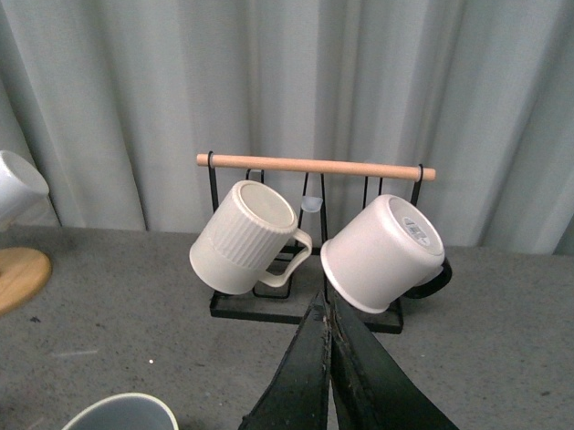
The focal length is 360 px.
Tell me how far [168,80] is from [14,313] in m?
0.340

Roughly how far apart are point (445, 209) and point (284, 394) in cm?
54.7

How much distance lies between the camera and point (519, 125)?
0.461 m

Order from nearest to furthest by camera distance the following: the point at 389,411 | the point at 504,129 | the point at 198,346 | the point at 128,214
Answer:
the point at 389,411 → the point at 198,346 → the point at 504,129 → the point at 128,214

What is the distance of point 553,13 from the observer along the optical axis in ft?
1.256

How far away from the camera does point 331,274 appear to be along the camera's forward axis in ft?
1.159

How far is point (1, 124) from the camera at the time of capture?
19.24 inches

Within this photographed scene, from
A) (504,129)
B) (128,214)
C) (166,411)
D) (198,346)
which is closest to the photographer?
(166,411)

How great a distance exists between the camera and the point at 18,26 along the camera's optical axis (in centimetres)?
40.1

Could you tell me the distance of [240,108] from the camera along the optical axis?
475 mm

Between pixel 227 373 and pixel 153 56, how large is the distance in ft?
1.233

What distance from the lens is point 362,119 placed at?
49.8 centimetres

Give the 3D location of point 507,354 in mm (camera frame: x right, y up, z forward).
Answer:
(239, -152, 388)

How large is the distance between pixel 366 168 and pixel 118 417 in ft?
0.995

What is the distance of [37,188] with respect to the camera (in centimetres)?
42.4

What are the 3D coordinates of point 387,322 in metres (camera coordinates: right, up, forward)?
(0.117, -0.126, 0.422)

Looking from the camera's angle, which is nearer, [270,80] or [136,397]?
[136,397]

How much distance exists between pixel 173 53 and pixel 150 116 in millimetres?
97

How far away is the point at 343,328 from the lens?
3.19 inches

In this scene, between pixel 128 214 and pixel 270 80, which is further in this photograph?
pixel 128 214

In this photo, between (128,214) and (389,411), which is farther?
(128,214)

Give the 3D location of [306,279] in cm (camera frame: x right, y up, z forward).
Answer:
(2.6, -8.6, 48.7)

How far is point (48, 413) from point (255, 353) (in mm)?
197
